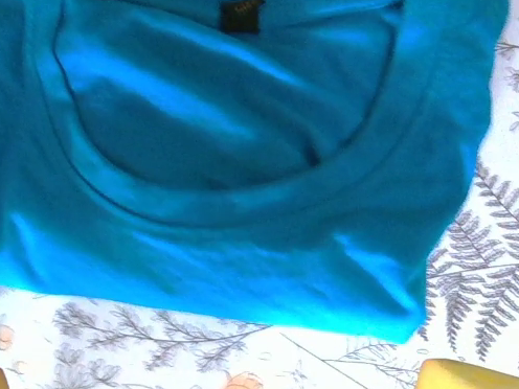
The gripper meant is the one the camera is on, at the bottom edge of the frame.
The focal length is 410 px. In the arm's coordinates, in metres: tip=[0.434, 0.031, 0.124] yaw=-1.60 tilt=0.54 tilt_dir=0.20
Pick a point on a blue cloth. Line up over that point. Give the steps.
Blue cloth: pixel (98, 145)
Where the gripper would land: (238, 321)
Gap right in the picture ≈ -0.055 m
Gap up in the picture ≈ 0.078 m
Picture right, in the arm's axes = (cos(yaw), sin(yaw)) = (cos(-1.60), sin(-1.60)) = (-0.029, -1.000)
Picture up, in the arm's axes = (-sin(yaw), cos(yaw)) = (1.000, -0.029)
Move = gap right × picture right + gap up × picture up = -0.055 × (-0.029, -1.000) + 0.078 × (1.000, -0.029) = (0.080, 0.053) m
Target = tip + move = (0.434, 0.031) + (0.080, 0.053) = (0.514, 0.084) m
Length of the move = √(0.080² + 0.053²) = 0.096 m
Already lined up (within 0.02 m)? 0.096 ≥ 0.02, so no
